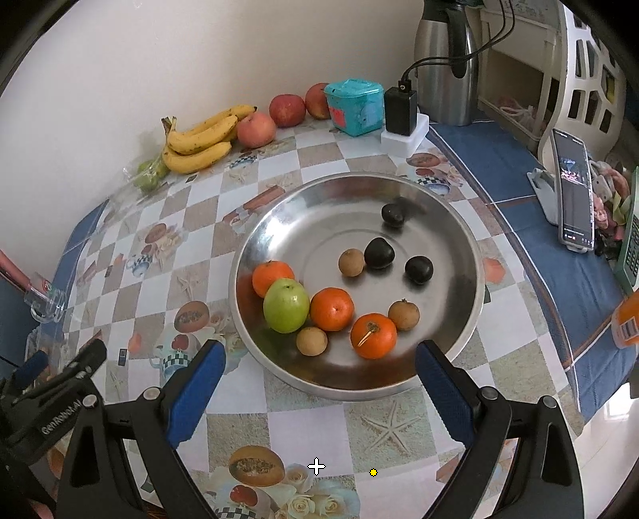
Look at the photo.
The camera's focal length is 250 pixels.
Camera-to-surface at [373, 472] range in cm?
Roughly 14.2 cm from the viewpoint.
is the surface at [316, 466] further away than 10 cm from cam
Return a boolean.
True
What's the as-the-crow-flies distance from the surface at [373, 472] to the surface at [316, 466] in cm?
Roughly 4.6 cm in a straight line.
